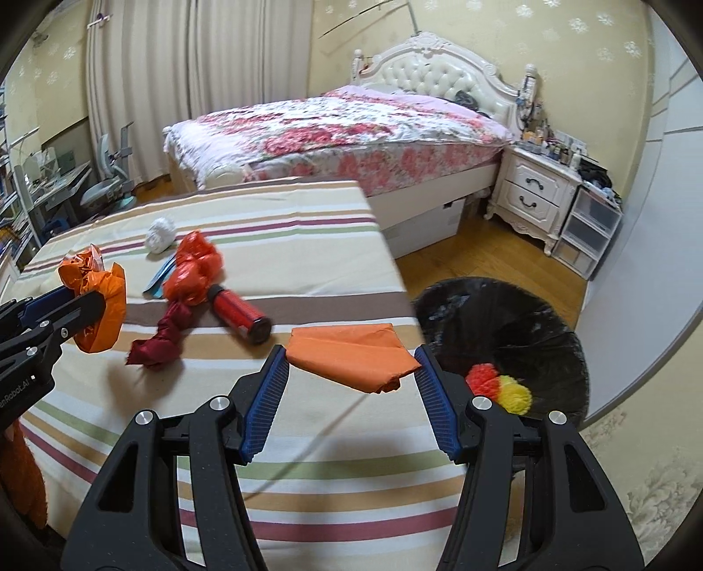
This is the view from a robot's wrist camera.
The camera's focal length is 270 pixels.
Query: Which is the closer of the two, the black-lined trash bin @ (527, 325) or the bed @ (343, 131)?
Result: black-lined trash bin
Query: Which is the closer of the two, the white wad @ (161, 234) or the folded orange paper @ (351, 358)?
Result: folded orange paper
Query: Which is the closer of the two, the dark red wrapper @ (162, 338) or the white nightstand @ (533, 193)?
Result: dark red wrapper
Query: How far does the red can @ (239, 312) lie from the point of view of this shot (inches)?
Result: 7.4
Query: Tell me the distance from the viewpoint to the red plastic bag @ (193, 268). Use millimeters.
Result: 209
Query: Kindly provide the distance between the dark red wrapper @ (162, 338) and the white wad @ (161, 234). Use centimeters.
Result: 16.1
